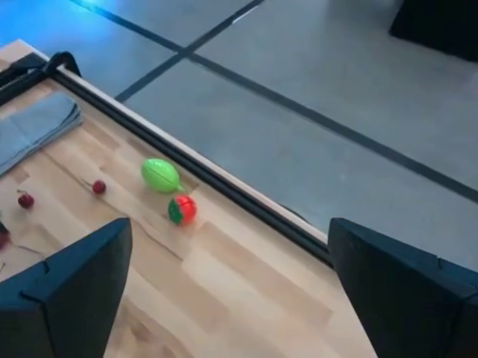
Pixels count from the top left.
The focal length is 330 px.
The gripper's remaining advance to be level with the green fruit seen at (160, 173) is 40.3 centimetres.
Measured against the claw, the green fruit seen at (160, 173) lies left.
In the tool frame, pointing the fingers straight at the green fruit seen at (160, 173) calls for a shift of 8.9 centimetres left and 12.8 centimetres down.
